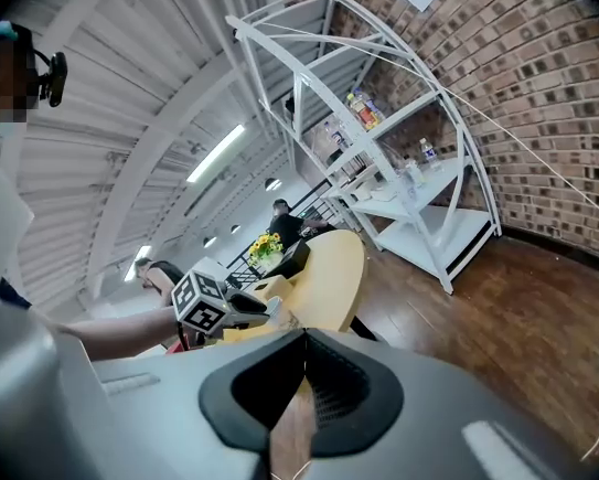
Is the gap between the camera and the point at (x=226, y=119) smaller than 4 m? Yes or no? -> yes
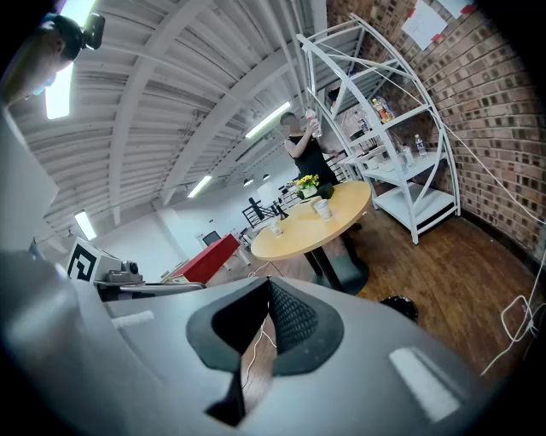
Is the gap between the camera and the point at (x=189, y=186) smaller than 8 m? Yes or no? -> yes
